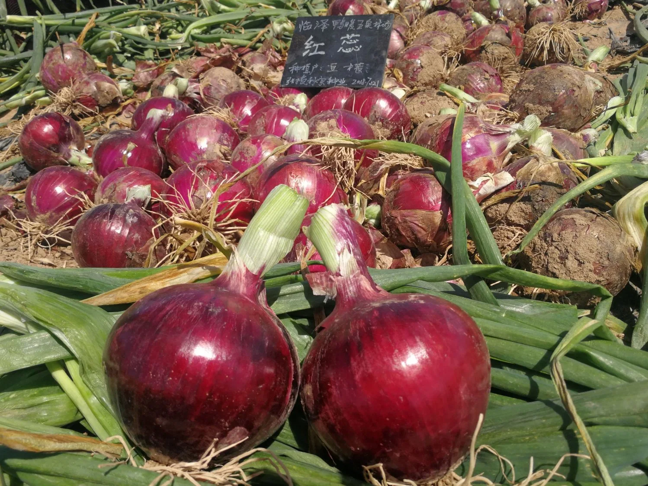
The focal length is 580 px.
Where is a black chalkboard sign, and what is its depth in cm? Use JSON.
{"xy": [338, 51], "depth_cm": 80.8}
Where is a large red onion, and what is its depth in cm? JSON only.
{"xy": [390, 367], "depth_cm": 27.4}
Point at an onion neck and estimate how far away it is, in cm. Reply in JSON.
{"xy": [264, 240], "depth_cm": 34.0}
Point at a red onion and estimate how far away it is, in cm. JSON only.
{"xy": [205, 352], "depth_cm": 27.9}
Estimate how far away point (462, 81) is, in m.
0.775
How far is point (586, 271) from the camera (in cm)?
42.6
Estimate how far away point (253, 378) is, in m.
0.286
